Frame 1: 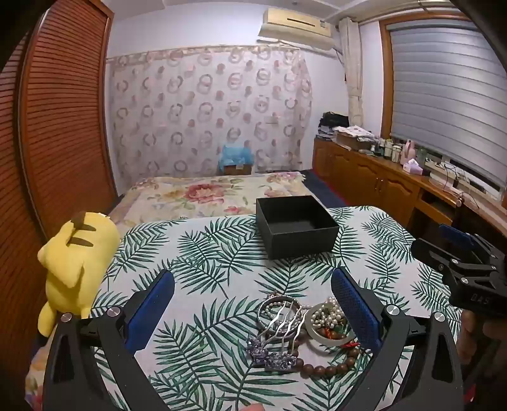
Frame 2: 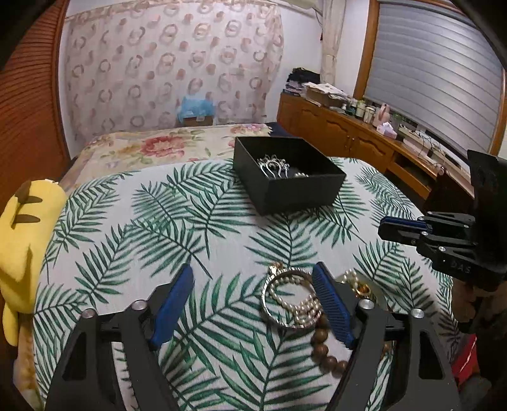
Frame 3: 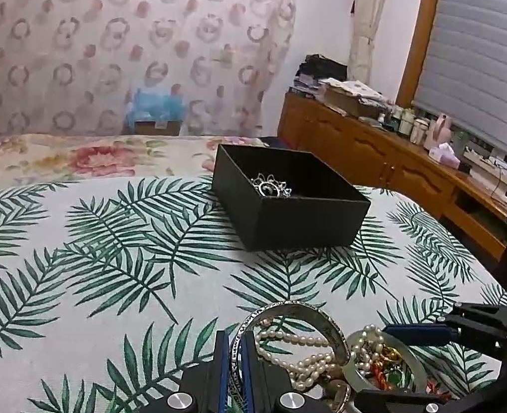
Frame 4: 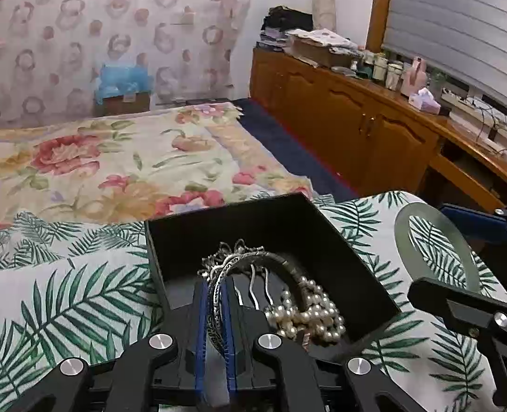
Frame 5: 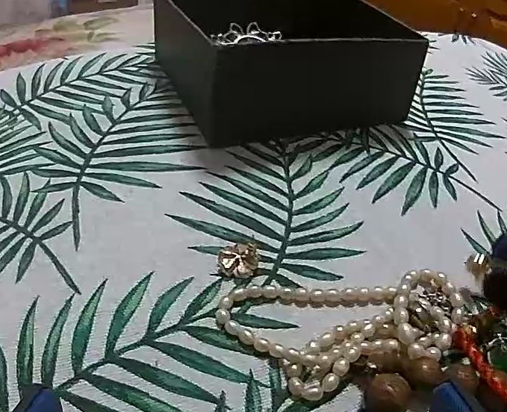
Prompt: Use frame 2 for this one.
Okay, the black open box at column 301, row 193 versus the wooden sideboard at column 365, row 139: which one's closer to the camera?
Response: the black open box

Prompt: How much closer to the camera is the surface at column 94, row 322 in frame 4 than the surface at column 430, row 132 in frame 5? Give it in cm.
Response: 10 cm

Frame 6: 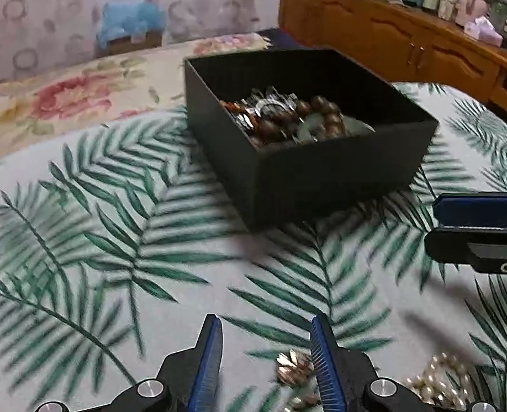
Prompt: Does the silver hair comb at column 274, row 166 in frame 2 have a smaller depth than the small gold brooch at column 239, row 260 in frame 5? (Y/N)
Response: N

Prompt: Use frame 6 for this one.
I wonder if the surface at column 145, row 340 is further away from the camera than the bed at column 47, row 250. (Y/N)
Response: N

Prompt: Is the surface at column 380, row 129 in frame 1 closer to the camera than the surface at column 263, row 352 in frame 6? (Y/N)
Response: N

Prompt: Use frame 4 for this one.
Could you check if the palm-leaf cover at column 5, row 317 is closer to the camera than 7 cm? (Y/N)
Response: N

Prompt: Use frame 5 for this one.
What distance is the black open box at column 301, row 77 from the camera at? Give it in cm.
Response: 22 cm

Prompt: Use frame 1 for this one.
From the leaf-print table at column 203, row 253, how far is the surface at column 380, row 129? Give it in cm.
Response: 215 cm

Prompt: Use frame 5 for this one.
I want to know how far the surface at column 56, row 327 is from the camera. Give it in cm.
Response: 15 cm

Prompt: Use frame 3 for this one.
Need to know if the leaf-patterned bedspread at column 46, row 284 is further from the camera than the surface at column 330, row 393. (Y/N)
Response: Y

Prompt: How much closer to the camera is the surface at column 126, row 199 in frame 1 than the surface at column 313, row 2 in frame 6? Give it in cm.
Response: 65 cm

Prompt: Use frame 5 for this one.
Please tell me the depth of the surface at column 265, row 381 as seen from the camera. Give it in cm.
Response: 14 cm

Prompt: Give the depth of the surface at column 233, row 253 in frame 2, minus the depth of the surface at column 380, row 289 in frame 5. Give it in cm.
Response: 3 cm

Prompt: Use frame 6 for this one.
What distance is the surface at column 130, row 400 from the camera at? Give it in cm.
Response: 7 cm

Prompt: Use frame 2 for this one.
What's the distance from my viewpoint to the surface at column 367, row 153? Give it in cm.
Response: 123 cm

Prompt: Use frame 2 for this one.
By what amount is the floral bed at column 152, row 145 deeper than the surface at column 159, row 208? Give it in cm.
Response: 75 cm

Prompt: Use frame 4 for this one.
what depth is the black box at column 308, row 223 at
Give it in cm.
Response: 23 cm

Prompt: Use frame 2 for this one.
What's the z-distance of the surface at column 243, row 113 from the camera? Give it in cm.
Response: 198 cm

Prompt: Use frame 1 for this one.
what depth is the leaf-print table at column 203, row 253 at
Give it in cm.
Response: 34 cm

